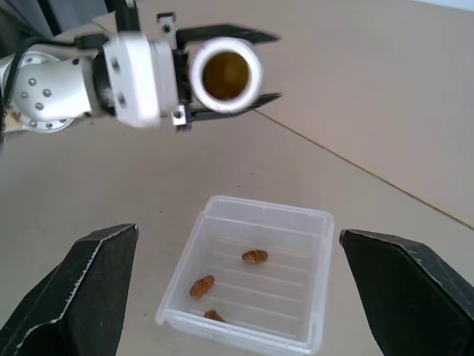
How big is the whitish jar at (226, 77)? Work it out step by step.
Actual span ~ 4.4 cm
Edges: (226, 37), (226, 112)
Span in pixels = 112 - 37 = 75 px
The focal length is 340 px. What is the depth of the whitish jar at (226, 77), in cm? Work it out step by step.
Depth = focal length * actual span / span in pixels = 340 * 4.4 / 75 = 19.9 cm
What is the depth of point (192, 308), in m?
0.267
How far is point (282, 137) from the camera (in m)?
0.391
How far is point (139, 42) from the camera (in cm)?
19.6
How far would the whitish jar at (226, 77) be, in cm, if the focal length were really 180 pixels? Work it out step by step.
Depth = focal length * actual span / span in pixels = 180 * 4.4 / 75 = 10.6 cm
